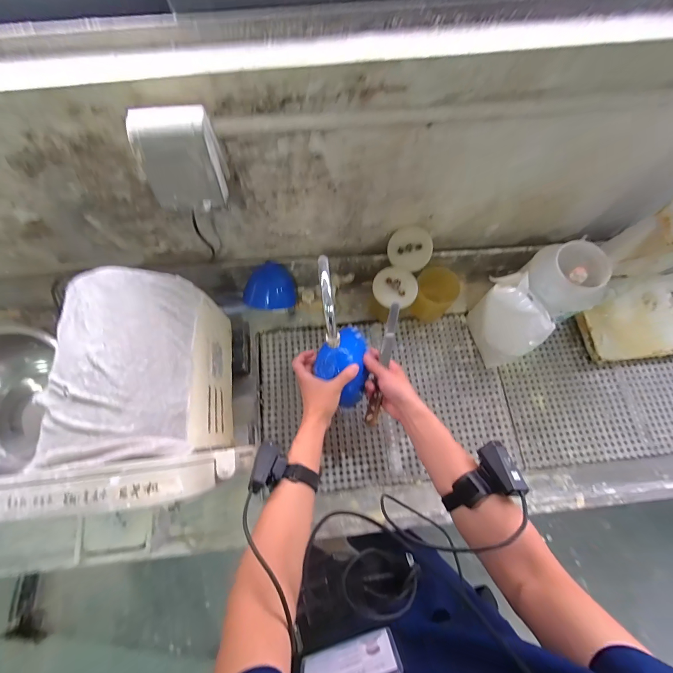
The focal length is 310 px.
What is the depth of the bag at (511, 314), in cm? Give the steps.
Endpoints: (473, 340), (540, 303)
True span ≈ 17.2 cm
Span in pixels = √((540 - 473)² + (340 - 303)²) = 77 px
Distance from the camera = focal length × true span / span in pixels = 310 × 17.2 / 77 = 69.2 cm
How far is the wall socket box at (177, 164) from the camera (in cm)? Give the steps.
Endpoints: (177, 105), (177, 210)
True span ≈ 14.6 cm
Span in pixels = 210 - 105 = 105 px
Distance from the camera = focal length × true span / span in pixels = 310 × 14.6 / 105 = 43.1 cm
